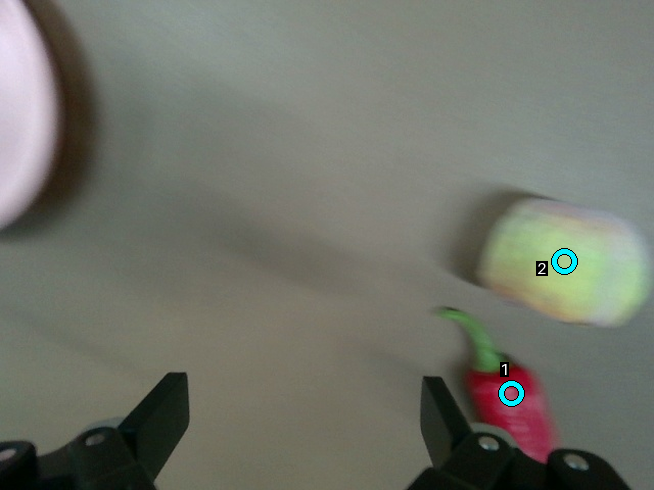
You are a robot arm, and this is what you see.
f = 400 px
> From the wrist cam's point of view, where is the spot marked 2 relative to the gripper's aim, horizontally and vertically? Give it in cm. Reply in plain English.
12.3 cm to the right and 5.4 cm up, then it's aligned.
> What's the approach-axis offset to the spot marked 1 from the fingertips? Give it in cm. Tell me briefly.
7.9 cm from the fingertips.
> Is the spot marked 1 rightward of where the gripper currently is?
yes
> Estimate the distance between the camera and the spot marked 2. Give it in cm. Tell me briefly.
18.9 cm from the camera.
